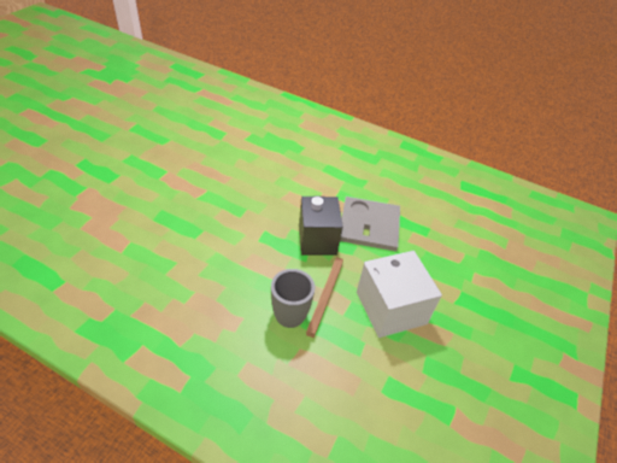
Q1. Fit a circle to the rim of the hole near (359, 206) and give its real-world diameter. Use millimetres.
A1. 33mm

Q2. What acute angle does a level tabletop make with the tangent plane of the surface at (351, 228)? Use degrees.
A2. 0 deg

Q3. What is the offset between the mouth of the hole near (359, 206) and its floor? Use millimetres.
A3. 9mm

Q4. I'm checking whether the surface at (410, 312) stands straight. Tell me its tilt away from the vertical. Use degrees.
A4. 0 deg

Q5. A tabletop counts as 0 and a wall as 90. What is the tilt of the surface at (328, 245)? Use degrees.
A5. 90 deg

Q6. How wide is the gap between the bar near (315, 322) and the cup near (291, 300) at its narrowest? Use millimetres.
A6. 7mm

